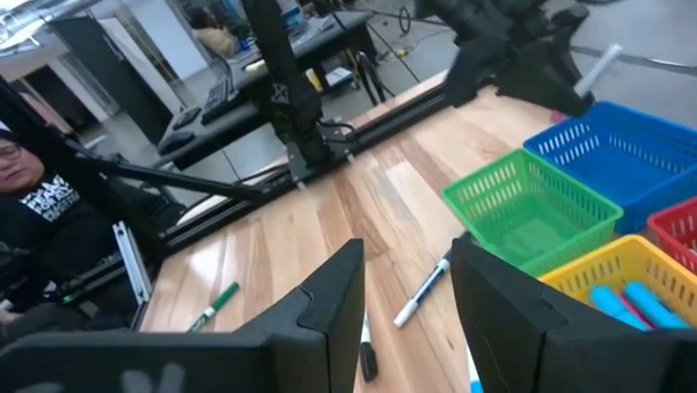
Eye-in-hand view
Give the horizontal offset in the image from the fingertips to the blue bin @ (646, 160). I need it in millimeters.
right 290mm
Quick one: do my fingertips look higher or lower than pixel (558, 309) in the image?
higher
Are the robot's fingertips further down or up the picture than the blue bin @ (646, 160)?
down
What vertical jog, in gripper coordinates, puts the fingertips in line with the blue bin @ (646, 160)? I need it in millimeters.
down 61mm
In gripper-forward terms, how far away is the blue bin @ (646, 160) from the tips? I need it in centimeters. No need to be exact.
30cm
